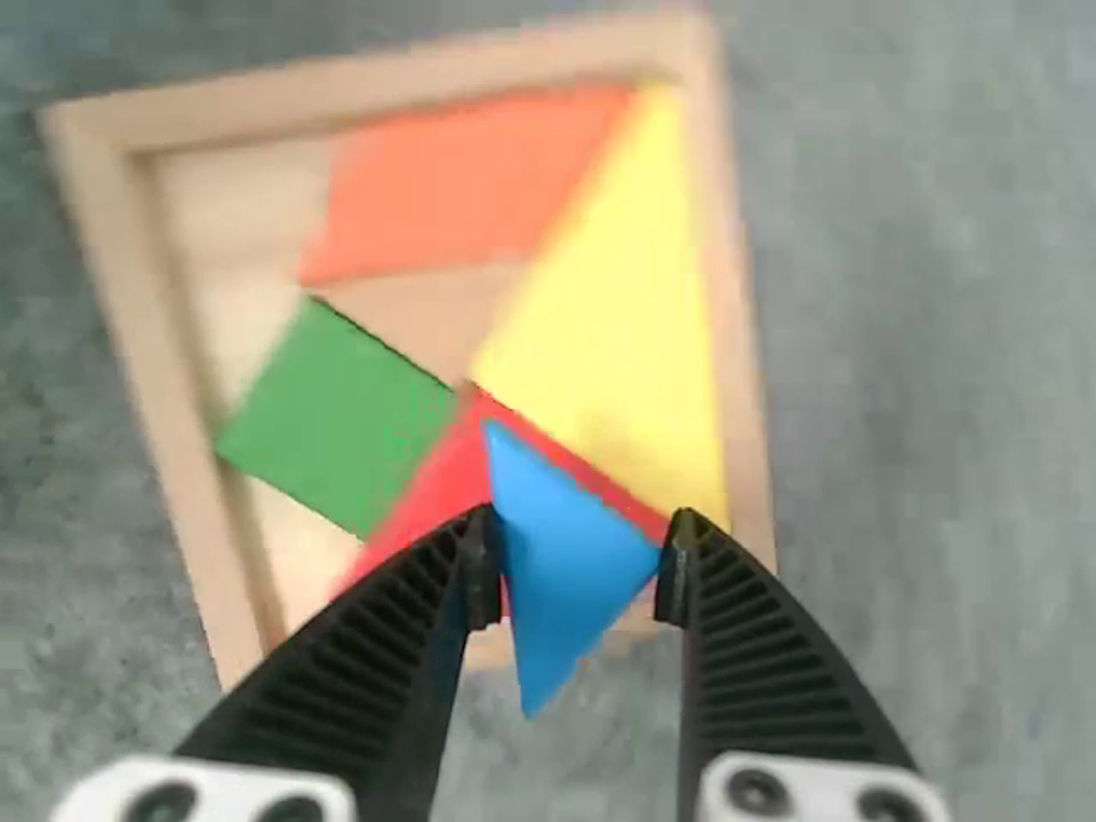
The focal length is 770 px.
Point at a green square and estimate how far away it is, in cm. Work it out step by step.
Pixel: (334, 420)
Endpoints: (262, 372), (414, 474)
Apparent size = √((414 − 262)² + (474 − 372)²) = 183 px
Actual size ≈ 3.5 cm
Distance = focal length × actual size / apparent size = 770 × 3.5 / 183 = 14.7 cm
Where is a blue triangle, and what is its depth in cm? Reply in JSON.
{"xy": [557, 574], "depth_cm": 14.1}
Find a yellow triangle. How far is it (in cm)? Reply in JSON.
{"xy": [625, 343], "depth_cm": 15.7}
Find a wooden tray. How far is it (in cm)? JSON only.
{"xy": [103, 257], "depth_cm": 14.2}
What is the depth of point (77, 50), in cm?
13.9
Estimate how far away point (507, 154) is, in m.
0.15
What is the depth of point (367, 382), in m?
0.15
